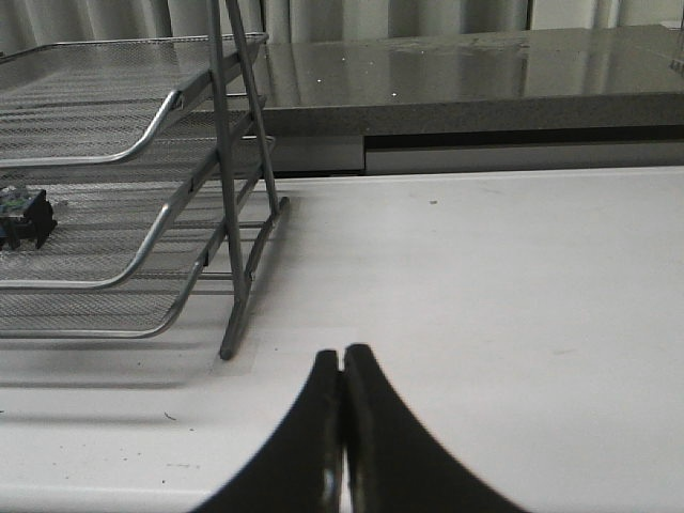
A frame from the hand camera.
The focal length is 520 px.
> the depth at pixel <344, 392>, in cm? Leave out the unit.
9.1
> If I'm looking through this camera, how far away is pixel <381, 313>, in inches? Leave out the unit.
17.2
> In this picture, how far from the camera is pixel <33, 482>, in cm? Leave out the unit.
31.1
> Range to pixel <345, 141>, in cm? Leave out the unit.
67.7
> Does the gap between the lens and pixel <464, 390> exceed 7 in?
Yes.
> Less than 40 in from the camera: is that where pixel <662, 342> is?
Yes.
